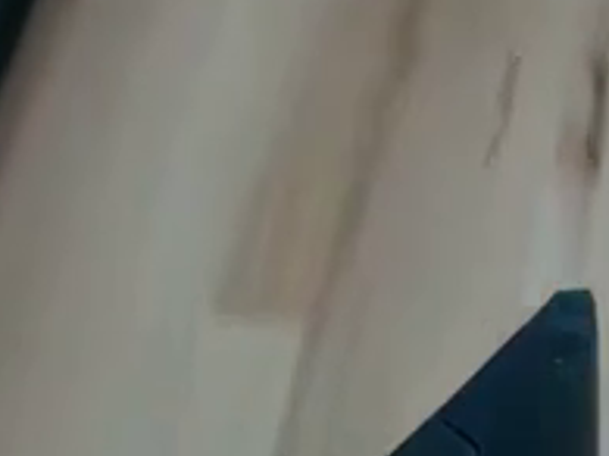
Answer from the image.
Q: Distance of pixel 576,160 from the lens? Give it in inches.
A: The depth is 8.0 inches.
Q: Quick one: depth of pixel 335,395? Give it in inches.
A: 8.2 inches.
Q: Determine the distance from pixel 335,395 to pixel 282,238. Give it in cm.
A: Roughly 3.6 centimetres in a straight line.
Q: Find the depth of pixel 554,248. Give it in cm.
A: Looks like 20.0 centimetres.
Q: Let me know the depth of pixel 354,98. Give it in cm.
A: The depth is 22.7 centimetres.
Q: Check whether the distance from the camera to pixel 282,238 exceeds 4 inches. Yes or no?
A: Yes
